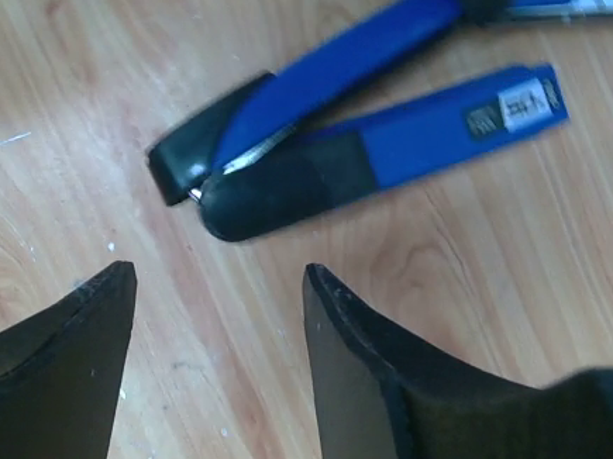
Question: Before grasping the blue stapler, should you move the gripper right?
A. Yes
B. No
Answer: A.

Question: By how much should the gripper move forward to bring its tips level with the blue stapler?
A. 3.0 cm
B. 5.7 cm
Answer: B.

